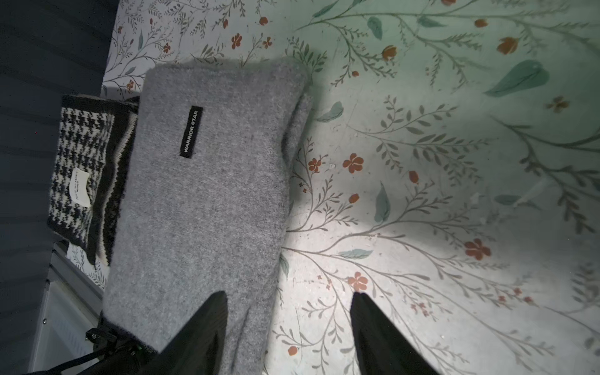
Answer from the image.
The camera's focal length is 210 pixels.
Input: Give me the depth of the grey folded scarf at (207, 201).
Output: Close to 19.7 centimeters.
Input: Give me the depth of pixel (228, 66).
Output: Close to 26.2 centimeters.
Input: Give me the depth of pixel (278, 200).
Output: Close to 17.1 centimeters.
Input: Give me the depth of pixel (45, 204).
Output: Close to 38.6 centimeters.
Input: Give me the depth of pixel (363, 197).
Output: Close to 18.7 centimeters.
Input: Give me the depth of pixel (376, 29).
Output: Close to 19.4 centimeters.
